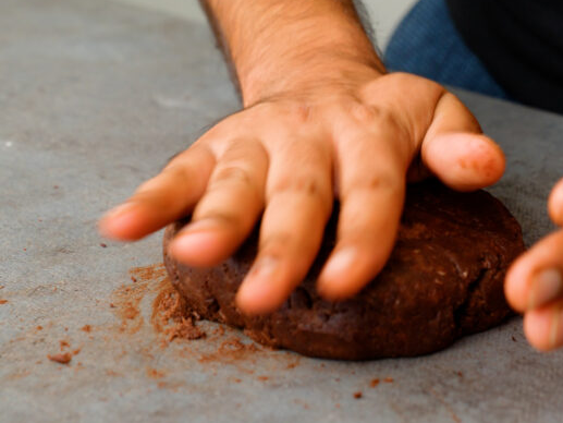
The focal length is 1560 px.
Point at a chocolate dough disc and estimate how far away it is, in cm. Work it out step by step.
Position in the image: (395, 300)
Endpoints: (197, 314), (523, 246)
Apparent size = sqrt((523 - 197)^2 + (314 - 246)^2) = 333 px
True size ≈ 16.0 cm
Depth = focal length * true size / apparent size = 1560 * 16.0 / 333 = 75.0 cm
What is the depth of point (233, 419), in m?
0.690
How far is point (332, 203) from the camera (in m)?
0.756
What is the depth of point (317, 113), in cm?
79.4
